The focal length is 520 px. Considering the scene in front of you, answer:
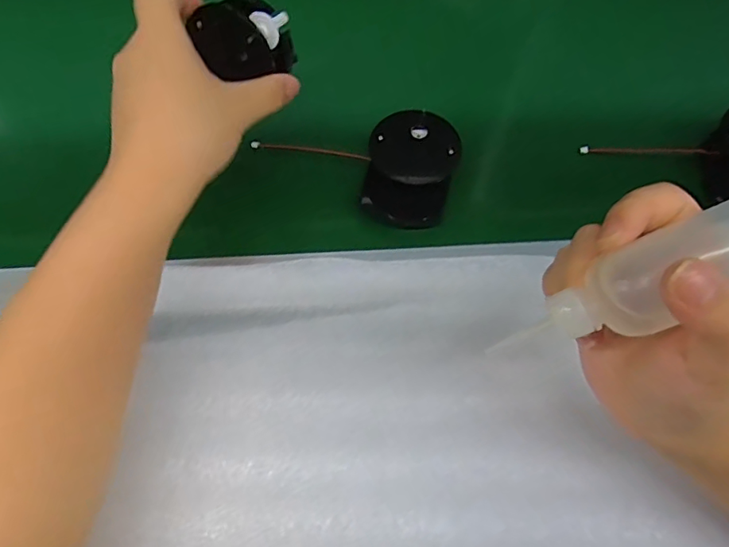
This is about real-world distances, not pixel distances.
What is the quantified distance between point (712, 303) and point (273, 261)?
250 millimetres

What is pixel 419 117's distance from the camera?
378 millimetres

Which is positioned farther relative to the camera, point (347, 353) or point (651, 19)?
point (651, 19)

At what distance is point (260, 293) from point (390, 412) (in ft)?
0.373

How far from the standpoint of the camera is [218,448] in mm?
298

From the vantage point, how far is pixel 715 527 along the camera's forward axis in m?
0.287

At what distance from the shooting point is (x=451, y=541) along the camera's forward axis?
284mm

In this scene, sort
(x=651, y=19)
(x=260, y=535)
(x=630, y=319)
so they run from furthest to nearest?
(x=651, y=19), (x=260, y=535), (x=630, y=319)

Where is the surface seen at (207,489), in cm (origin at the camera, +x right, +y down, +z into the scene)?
(-8.9, 12.2, 29.0)

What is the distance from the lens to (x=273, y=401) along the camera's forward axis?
0.310 meters

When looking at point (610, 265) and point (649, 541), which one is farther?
point (649, 541)

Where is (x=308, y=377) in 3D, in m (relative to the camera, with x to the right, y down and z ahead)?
(-0.034, 0.063, 0.315)

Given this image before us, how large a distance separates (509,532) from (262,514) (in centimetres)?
13.5

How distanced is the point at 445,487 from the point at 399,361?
0.074 m

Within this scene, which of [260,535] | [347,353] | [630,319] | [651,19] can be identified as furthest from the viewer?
[651,19]

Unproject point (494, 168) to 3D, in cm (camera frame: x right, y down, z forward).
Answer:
(21.7, -17.8, 89.3)

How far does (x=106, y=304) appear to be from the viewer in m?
0.234

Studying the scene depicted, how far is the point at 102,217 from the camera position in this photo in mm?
231

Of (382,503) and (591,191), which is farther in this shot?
(591,191)

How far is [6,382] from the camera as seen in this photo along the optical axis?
0.202 m

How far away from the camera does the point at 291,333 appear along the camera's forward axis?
32.8 centimetres

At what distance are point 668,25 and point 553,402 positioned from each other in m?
0.552
